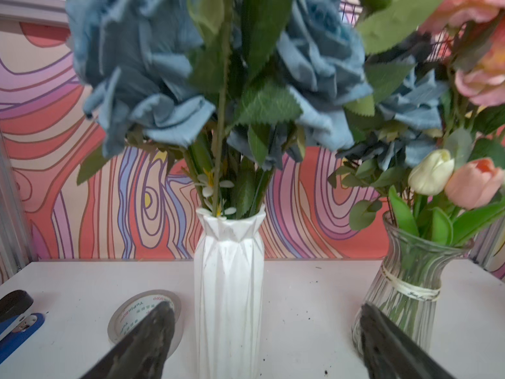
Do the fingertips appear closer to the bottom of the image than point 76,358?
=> No.
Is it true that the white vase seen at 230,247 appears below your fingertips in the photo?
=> No.
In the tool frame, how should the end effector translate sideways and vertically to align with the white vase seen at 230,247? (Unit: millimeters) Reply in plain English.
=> To line the gripper up with the white vase seen at 230,247 in its own frame, it should move 30 millimeters left and 47 millimeters down.
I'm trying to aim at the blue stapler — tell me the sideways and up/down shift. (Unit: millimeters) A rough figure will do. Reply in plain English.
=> I'd say 358 millimeters left and 205 millimeters down.
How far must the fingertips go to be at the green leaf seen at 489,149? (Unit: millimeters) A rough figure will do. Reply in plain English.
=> About 243 millimeters from the green leaf seen at 489,149.
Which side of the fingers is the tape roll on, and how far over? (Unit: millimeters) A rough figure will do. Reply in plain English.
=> I'd say 207 millimeters left.
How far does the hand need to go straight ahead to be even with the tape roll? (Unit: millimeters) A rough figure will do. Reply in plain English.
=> Approximately 166 millimeters.
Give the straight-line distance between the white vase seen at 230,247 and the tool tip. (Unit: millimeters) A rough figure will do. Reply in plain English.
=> My estimate: 112 millimeters.
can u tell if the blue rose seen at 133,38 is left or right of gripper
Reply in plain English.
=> I'm going with left.
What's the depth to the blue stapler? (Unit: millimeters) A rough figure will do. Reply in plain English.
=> 302 millimeters, roughly.
